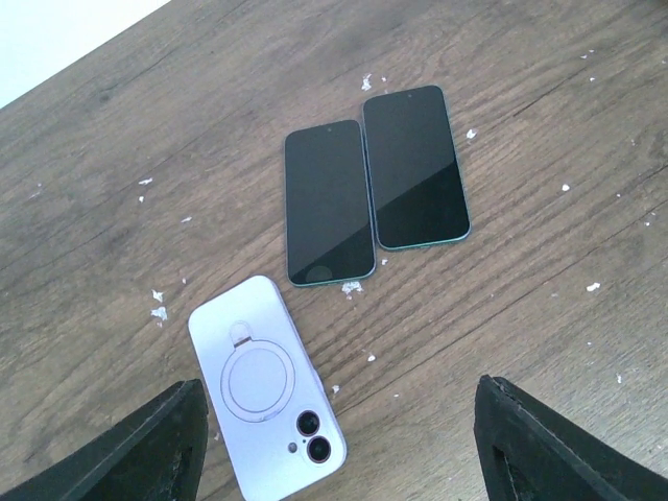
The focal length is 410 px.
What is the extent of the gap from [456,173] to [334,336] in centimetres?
15.7

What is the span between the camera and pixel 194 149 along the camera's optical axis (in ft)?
1.318

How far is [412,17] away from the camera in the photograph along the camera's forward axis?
15.86 inches

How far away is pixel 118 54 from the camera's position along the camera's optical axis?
1.598ft

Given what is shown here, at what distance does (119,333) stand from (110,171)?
0.577 feet

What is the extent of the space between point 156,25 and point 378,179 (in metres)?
0.370

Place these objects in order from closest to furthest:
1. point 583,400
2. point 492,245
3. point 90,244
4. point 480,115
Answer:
point 583,400 → point 492,245 → point 480,115 → point 90,244

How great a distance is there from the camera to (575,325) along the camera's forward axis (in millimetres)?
270

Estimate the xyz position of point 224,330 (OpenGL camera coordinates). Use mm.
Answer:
(-86, -58, -311)

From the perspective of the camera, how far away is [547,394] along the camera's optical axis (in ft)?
0.850

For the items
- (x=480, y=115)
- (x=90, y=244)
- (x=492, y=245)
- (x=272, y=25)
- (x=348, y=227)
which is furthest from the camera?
(x=272, y=25)

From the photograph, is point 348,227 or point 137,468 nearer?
point 137,468

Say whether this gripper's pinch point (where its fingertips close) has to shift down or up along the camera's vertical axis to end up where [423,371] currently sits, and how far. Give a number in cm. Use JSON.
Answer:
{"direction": "down", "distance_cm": 4.6}

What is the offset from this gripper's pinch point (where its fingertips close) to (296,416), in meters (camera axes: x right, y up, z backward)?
(-0.029, -0.076, -0.181)

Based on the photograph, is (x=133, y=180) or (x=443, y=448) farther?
(x=133, y=180)

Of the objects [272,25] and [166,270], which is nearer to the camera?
[166,270]

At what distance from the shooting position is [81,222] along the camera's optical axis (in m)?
0.399

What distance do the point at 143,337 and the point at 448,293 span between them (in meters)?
0.248

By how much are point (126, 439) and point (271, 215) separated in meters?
0.298

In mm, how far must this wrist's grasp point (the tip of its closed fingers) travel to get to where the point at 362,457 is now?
201

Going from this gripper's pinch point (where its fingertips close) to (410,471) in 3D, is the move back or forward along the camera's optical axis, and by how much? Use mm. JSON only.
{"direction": "forward", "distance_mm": 165}

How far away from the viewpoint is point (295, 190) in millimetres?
347

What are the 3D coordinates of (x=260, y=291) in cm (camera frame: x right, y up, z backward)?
(-6.0, -2.9, -31.7)

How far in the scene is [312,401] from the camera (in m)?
0.278

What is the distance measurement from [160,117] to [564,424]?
1.512 feet

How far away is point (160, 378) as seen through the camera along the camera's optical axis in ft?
1.053

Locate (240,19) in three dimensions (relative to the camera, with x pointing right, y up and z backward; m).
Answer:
(-0.111, 0.266, -0.460)
